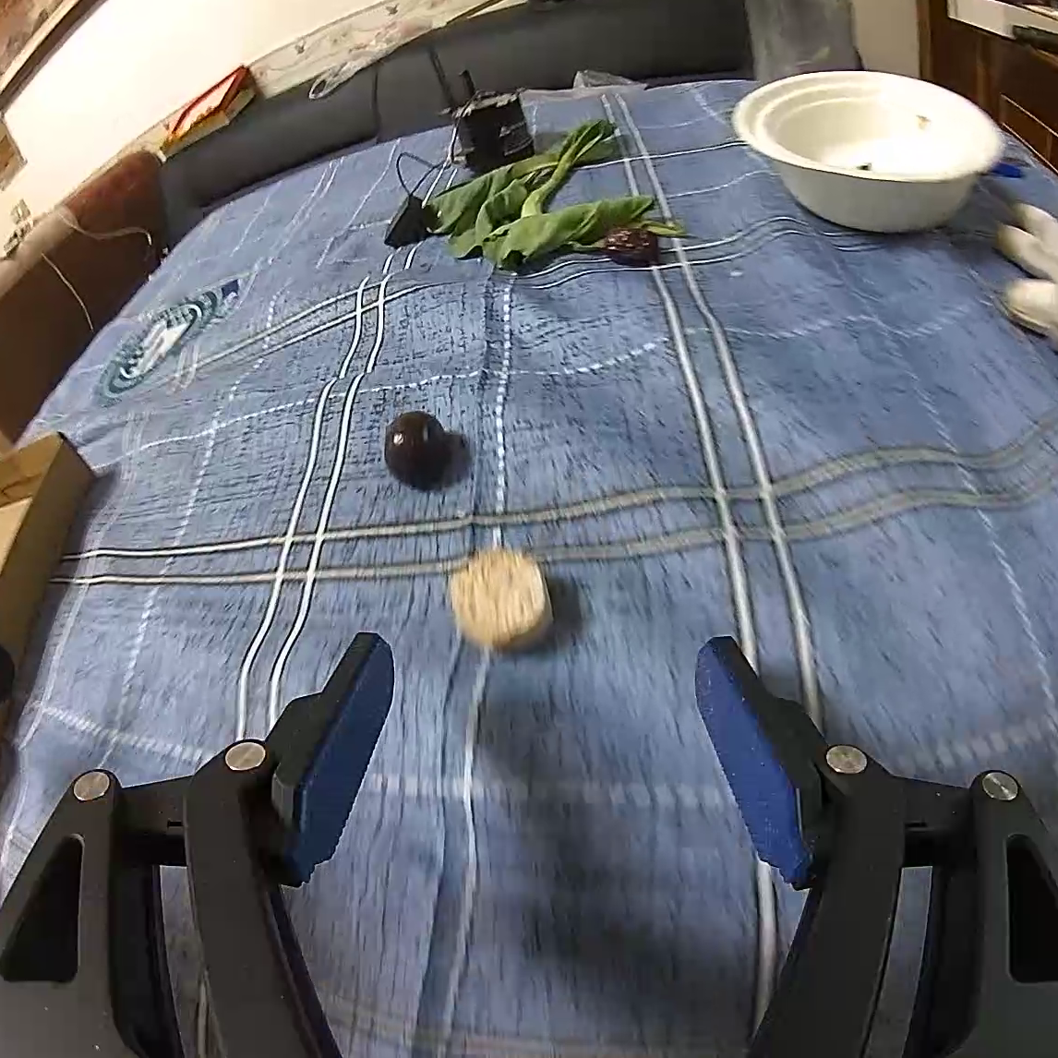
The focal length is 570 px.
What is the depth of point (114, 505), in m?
0.250
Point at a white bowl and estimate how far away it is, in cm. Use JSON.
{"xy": [865, 144], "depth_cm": 25.3}
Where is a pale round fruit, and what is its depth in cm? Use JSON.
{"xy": [499, 596], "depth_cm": 14.6}
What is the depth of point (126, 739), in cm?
15.8
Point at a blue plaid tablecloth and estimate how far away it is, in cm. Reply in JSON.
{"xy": [872, 551], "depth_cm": 13.9}
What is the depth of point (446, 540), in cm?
18.1
